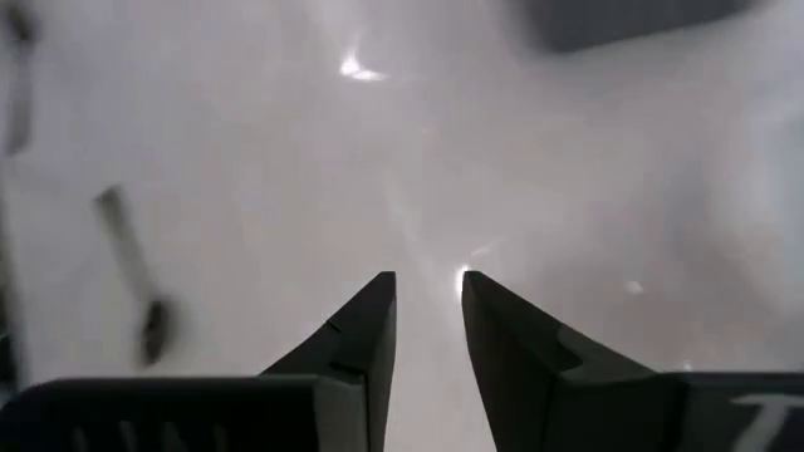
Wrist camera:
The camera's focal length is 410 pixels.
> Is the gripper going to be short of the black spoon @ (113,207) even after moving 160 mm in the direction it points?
Yep
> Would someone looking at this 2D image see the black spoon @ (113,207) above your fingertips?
Yep
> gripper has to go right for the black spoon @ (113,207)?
Nope
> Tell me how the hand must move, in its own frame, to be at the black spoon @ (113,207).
Left by 265 mm / down by 56 mm / forward by 245 mm
